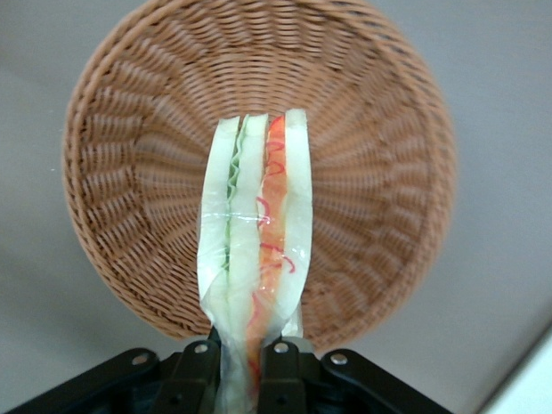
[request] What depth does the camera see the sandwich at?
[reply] 0.139 meters
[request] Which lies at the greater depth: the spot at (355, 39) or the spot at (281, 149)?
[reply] the spot at (355, 39)
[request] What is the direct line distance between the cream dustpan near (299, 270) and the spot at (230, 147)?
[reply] no cream dustpan in this image
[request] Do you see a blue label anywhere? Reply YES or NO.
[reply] NO
